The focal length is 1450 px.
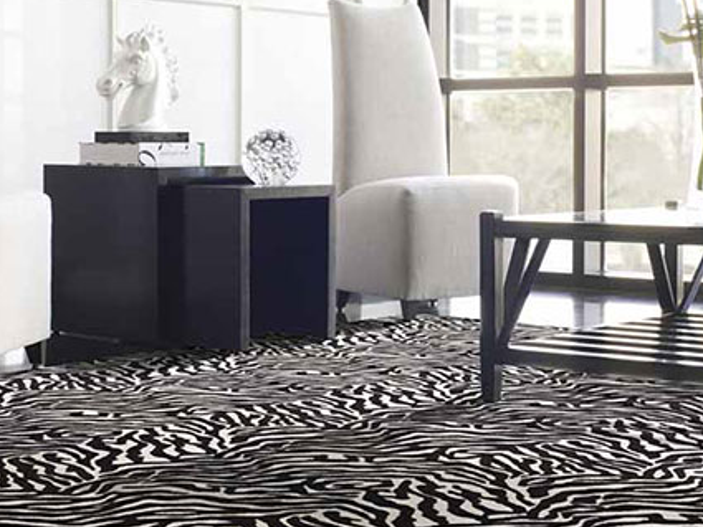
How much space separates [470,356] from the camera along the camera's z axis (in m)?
4.12

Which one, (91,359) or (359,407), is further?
(91,359)

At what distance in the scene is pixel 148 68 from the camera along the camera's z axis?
15.3 ft

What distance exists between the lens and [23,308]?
3732mm

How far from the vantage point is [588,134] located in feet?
20.7

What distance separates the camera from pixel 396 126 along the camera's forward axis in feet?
17.3

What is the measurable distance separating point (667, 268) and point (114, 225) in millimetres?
1691

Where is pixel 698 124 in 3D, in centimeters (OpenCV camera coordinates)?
(92, -37, 380)

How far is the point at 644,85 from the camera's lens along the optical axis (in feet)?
20.2

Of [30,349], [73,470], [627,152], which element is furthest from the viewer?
[627,152]

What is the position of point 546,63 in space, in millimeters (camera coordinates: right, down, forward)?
(883, -905, 6480)

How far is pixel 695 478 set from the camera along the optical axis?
102 inches

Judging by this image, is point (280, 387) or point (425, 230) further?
point (425, 230)

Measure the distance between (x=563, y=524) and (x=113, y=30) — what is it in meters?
3.63

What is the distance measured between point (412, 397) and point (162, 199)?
1332 millimetres

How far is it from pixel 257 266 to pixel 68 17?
1332mm

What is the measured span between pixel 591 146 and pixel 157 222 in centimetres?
255

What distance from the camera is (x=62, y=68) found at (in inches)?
208

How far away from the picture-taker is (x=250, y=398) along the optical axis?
11.3 feet

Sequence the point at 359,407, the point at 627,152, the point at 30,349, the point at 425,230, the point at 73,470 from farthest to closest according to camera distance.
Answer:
the point at 627,152 > the point at 425,230 > the point at 30,349 > the point at 359,407 > the point at 73,470

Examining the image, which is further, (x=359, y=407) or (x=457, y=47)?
(x=457, y=47)

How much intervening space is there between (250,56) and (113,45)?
0.71 m

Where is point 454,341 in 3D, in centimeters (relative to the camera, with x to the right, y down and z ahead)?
(32, 24, 444)
